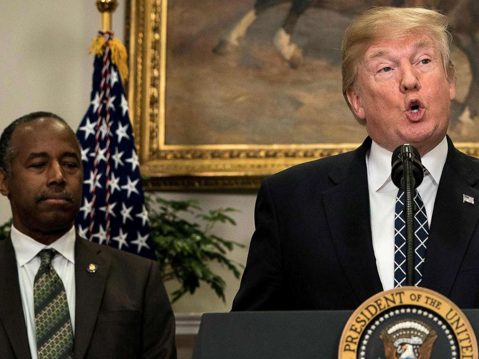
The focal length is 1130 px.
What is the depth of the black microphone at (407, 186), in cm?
227.7
